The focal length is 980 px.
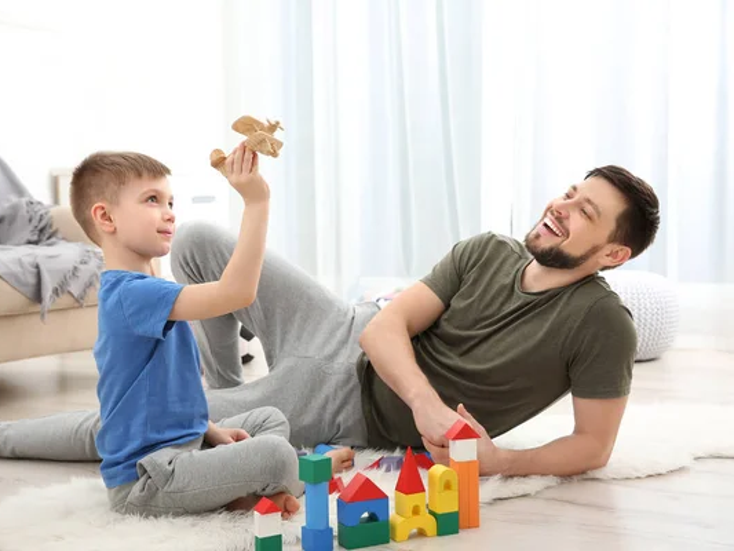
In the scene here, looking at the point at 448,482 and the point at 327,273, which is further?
the point at 327,273

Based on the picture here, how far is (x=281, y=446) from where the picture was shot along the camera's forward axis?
4.98ft

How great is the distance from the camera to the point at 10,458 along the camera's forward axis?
2.01m

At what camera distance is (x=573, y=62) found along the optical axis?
378 cm

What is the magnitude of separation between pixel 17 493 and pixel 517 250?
3.35 ft

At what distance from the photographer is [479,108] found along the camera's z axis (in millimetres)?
4060

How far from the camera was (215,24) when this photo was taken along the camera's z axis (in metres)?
4.82

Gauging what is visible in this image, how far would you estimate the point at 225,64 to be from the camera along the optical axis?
189 inches

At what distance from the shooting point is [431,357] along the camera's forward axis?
73.1 inches

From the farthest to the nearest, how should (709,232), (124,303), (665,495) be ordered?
1. (709,232)
2. (665,495)
3. (124,303)

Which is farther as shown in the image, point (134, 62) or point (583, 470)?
point (134, 62)

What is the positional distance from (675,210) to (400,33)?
4.60 feet

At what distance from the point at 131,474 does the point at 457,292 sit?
2.30 ft

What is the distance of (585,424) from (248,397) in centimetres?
65

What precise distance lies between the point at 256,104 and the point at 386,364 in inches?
122

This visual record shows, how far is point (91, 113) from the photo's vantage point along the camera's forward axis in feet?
14.5

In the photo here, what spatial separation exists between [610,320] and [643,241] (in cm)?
16

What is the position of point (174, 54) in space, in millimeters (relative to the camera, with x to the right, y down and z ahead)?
(-944, -1082, 4791)

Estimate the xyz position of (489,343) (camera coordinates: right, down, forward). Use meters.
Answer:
(0.22, 0.12, 1.79)

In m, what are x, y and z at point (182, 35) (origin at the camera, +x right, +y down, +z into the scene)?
(-0.90, -1.18, 4.80)

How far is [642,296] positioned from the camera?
3135mm

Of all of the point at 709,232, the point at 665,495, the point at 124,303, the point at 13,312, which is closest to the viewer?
the point at 124,303

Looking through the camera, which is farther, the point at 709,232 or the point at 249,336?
the point at 709,232
